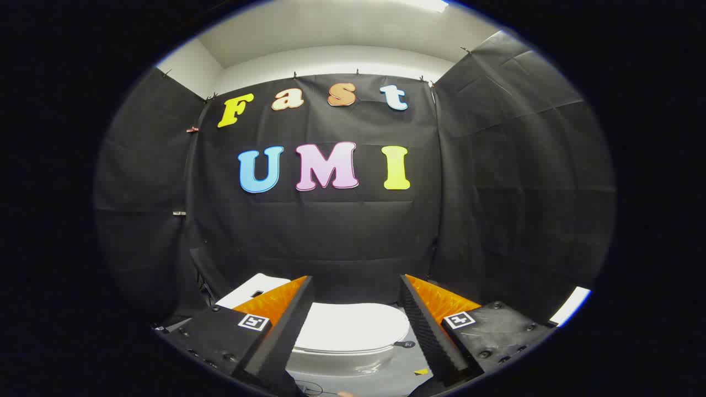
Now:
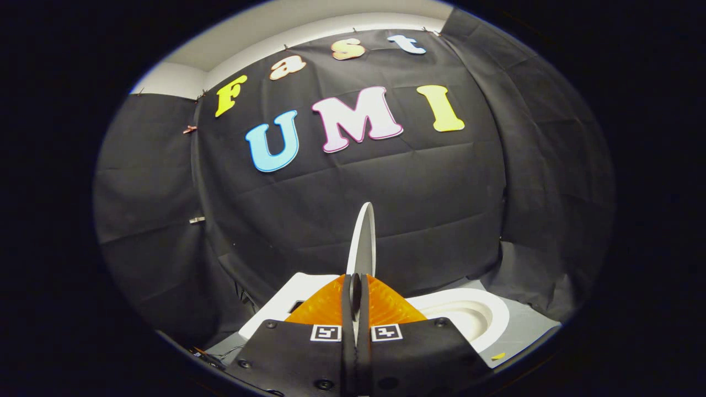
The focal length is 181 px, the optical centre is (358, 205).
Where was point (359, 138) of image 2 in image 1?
[324, 184]
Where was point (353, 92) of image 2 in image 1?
[330, 143]
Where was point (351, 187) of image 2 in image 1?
[310, 220]
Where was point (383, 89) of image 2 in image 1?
[353, 145]
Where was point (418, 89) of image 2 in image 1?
[382, 149]
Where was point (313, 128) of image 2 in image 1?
[292, 166]
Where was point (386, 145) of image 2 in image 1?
[343, 194]
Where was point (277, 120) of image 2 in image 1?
[266, 151]
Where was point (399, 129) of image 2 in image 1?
[355, 183]
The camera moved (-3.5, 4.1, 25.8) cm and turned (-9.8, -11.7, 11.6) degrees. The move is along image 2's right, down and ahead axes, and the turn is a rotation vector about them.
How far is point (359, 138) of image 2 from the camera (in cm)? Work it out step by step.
In image 1: (324, 184)
Lens distortion: too large to triangulate
Depth by eye ≈ 72.8 cm
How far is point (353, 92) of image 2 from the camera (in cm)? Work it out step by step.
In image 1: (330, 143)
Lens distortion: too large to triangulate
Depth by eye ≈ 70.9 cm
